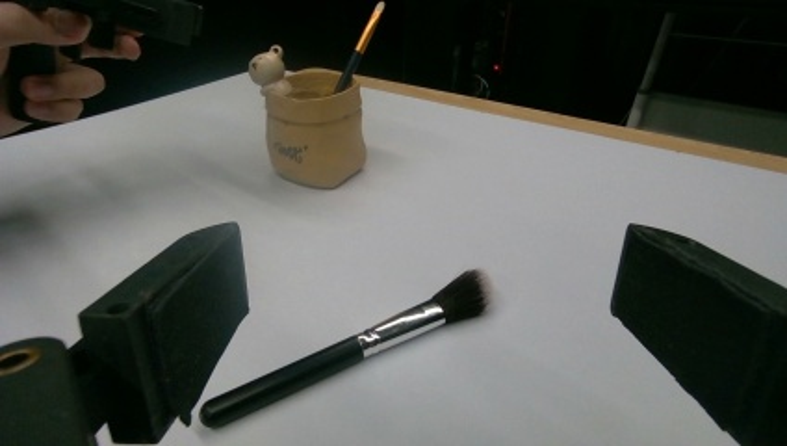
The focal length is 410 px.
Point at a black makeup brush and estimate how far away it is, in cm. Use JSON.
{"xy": [355, 346], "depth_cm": 19.2}
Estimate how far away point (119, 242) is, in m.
0.284
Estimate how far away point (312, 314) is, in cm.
22.3
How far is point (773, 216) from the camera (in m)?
0.286
